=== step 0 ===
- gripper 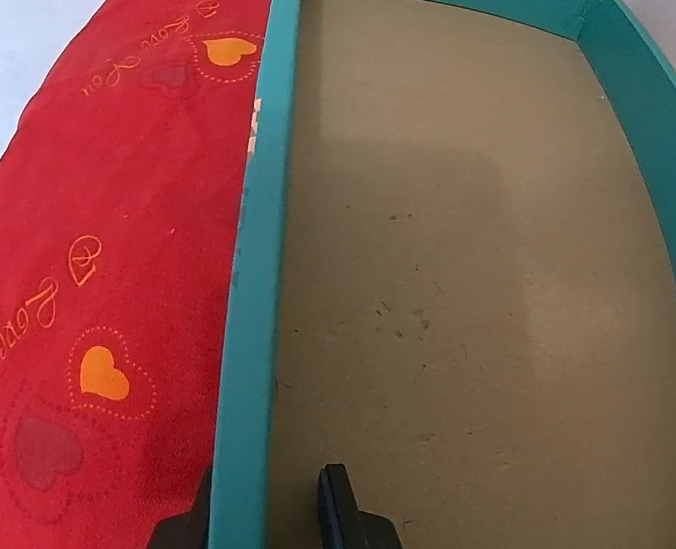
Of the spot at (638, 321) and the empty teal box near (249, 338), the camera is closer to the empty teal box near (249, 338).
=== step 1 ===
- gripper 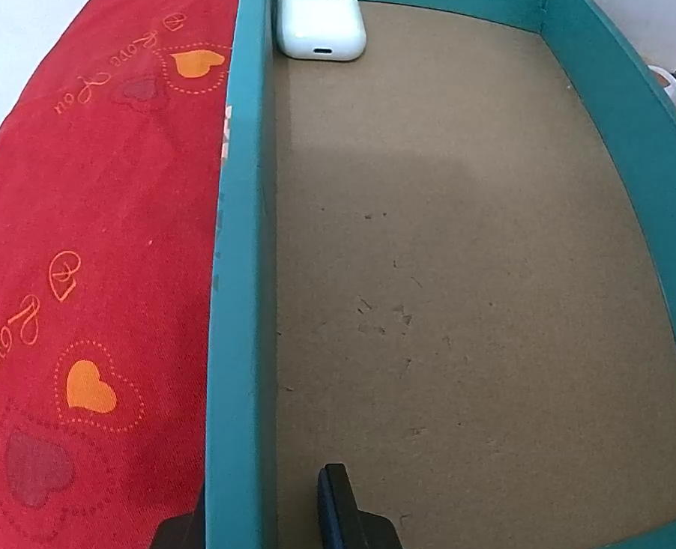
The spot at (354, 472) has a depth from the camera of 123 mm.
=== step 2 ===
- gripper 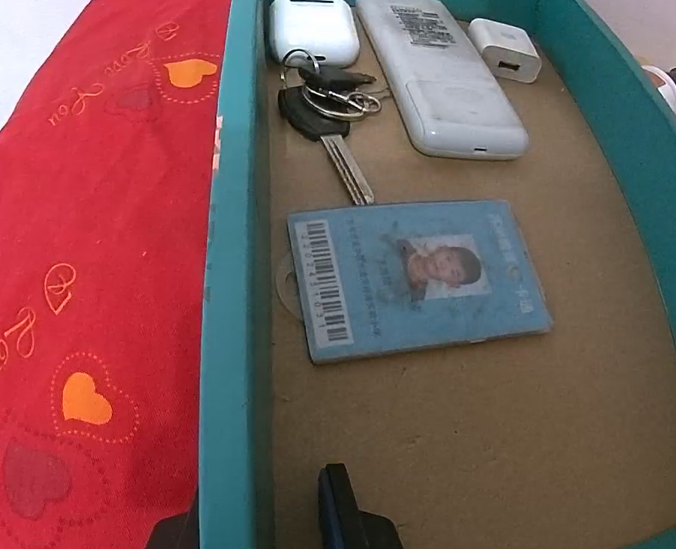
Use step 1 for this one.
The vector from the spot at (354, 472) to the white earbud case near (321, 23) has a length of 190 mm.
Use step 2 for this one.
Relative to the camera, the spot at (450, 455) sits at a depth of 128 mm.
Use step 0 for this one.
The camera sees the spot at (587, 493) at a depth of 125 mm.
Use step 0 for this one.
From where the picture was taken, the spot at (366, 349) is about 140 mm away.
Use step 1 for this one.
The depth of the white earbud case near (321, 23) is 195 mm.
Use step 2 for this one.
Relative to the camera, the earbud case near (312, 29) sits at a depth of 196 mm.
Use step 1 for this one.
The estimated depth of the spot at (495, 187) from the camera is 180 mm.
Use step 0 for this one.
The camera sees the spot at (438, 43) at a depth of 217 mm.
